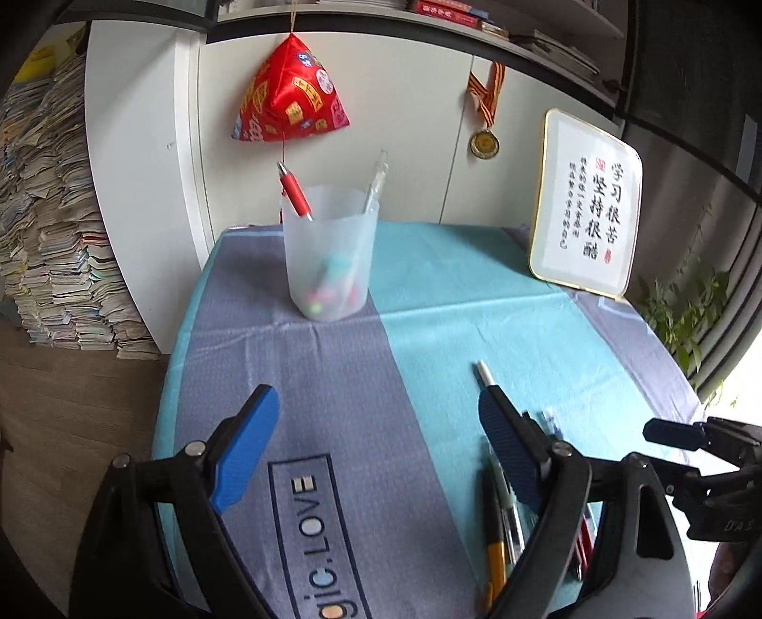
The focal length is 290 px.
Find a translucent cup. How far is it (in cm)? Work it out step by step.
Location: (329, 257)
Opposite edges: (285, 253), (372, 253)
Size in pixels = 372 - 285 = 87 px
Actual size ~ 6.8 cm
Depth = focal length * actual size / size in pixels = 290 * 6.8 / 87 = 22.7 cm
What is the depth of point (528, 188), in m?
0.625
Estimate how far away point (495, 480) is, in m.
0.157
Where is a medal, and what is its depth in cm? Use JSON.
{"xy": [485, 143], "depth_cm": 51.7}
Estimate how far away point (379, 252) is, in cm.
33.7
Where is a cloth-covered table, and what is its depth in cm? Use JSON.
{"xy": [429, 286], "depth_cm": 29.9}
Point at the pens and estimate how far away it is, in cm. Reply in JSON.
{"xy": [496, 524], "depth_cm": 13.1}
